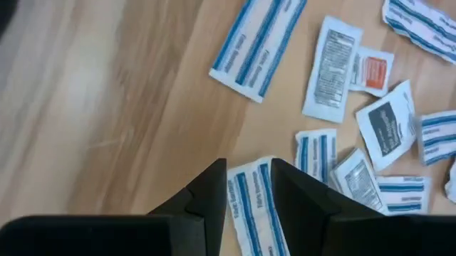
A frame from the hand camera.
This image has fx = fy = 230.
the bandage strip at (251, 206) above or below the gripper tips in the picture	below
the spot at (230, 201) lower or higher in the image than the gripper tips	lower
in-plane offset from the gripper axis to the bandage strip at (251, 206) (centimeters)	0.3 right; 3.6 down
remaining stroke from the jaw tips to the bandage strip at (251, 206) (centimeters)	1.9
